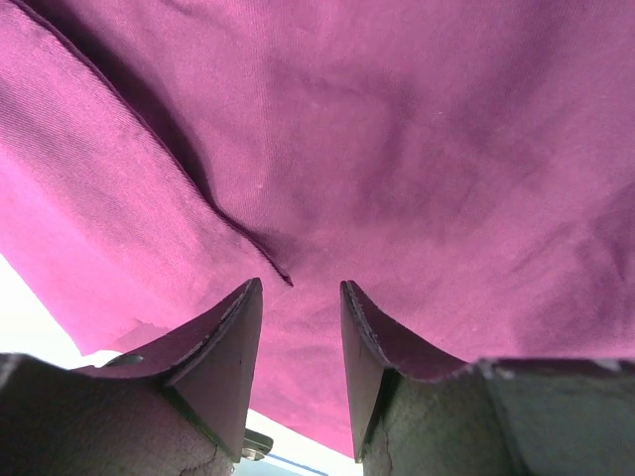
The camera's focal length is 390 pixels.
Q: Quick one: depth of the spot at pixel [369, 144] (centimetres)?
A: about 13.0 centimetres
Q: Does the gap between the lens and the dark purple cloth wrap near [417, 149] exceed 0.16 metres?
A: no
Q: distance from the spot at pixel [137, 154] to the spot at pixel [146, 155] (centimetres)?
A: about 0.3 centimetres
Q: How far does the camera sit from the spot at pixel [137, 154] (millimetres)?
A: about 147 millimetres
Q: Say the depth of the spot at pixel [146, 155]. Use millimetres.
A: about 147 millimetres
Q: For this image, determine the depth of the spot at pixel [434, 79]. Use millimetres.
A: about 111 millimetres
